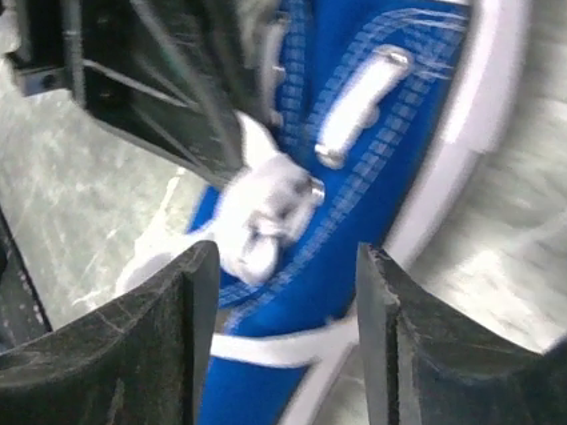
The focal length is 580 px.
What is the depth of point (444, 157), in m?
0.175
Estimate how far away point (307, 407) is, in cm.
21.2
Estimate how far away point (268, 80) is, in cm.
19.9
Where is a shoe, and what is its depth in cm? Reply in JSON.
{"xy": [395, 33], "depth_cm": 16.8}
